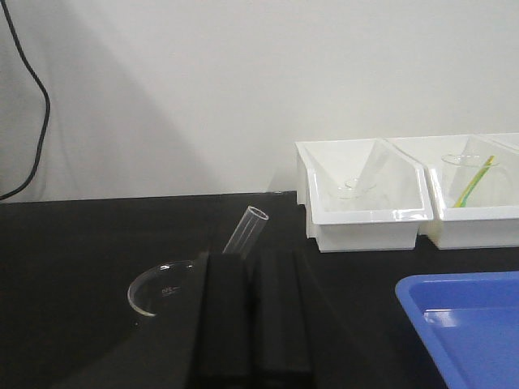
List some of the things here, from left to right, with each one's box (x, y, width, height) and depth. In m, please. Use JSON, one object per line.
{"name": "clear plastic cup", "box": [127, 260, 68, 57], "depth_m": 0.342}
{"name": "clear plastic tube", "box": [223, 206, 45, 53], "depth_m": 0.313}
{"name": "white plastic bin", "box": [296, 139, 137, 113], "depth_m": 0.598}
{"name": "clear plastic cup", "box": [333, 177, 42, 22], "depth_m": 0.620}
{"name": "white plastic bin", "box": [388, 135, 131, 114], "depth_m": 0.517}
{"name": "blue plastic tray", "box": [396, 271, 123, 118], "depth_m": 0.408}
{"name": "clear plastic cup", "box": [441, 154, 70, 53], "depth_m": 0.596}
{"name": "green yellow straw", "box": [453, 156, 42, 51], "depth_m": 0.617}

